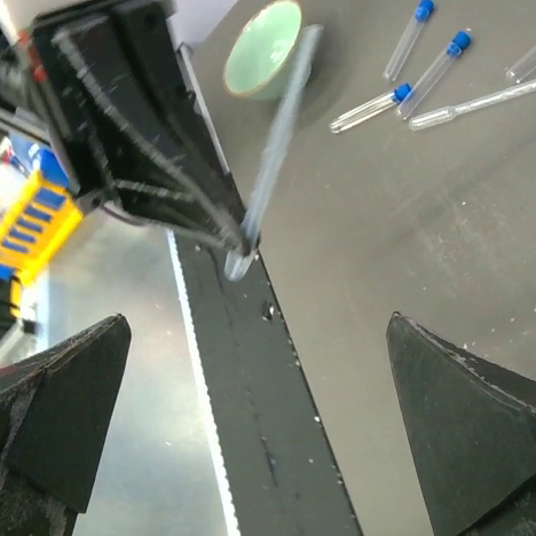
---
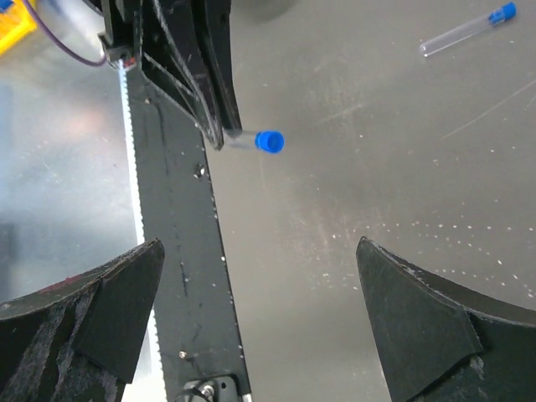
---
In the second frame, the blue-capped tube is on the right.
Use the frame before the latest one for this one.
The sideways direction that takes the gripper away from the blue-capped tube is left.
